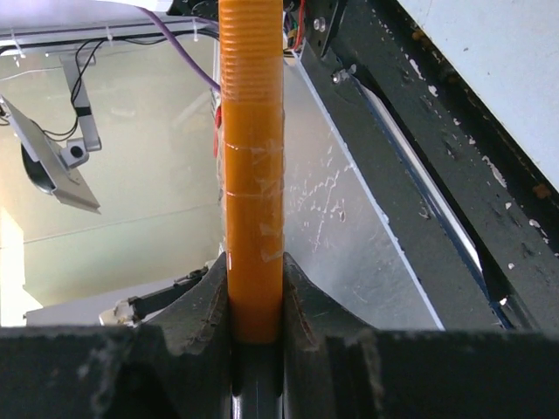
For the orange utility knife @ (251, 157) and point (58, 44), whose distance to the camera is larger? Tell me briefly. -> Point (58, 44), I'd say.
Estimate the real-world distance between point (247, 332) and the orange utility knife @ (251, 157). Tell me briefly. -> That's roughly 1.8 inches.
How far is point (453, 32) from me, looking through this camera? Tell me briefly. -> I'd estimate 9.8 inches.
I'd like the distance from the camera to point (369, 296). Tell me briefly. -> The camera is 16.2 inches from point (369, 296).
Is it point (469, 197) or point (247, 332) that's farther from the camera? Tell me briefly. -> point (469, 197)
